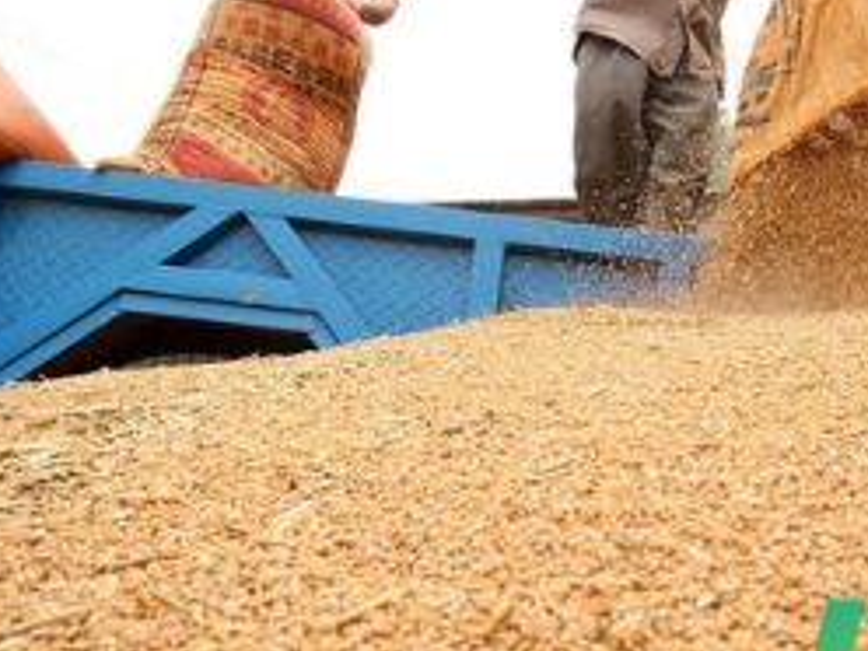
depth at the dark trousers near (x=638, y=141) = 2.85m
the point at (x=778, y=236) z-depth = 2.32m
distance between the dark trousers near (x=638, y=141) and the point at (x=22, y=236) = 1.54m
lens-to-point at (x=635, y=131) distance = 2.85m
